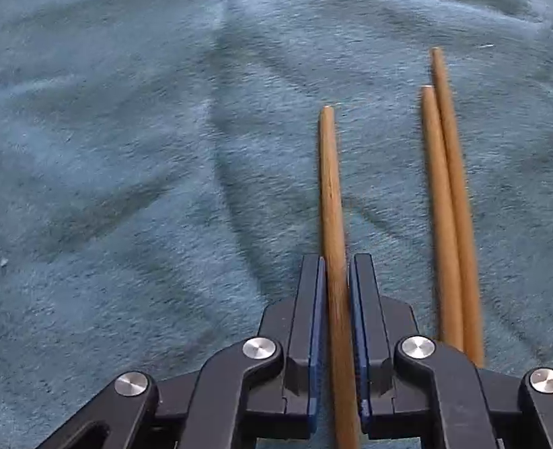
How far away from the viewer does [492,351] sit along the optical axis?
129 mm

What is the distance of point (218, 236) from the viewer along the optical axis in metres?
0.13

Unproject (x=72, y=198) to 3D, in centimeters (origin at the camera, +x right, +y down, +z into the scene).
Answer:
(-6.9, -0.6, 12.8)

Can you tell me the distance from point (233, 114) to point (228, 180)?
24 millimetres

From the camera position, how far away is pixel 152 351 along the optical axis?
12.1 cm

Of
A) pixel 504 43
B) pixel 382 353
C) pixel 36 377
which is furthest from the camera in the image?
pixel 504 43

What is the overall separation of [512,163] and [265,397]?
13.2cm

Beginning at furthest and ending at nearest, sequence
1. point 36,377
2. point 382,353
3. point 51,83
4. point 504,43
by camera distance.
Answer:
point 504,43, point 51,83, point 36,377, point 382,353

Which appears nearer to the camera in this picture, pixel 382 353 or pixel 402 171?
pixel 382 353

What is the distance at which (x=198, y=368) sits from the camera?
12.2cm

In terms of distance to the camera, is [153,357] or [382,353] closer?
[382,353]

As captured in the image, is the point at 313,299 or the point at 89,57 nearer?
the point at 313,299

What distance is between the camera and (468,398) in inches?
2.57

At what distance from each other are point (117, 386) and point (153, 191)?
0.241ft

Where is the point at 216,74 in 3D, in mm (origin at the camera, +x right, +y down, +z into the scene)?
(-23, -53, 142)

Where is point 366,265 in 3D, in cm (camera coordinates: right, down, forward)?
(2.5, 1.2, 11.3)

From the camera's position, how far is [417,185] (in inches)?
5.49

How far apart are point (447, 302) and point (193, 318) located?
0.08 m

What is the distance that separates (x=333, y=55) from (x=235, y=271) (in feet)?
0.29

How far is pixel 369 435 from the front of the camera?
0.240 ft

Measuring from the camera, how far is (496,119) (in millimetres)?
148

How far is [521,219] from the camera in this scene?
5.52 inches

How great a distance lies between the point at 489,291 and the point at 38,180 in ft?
0.54
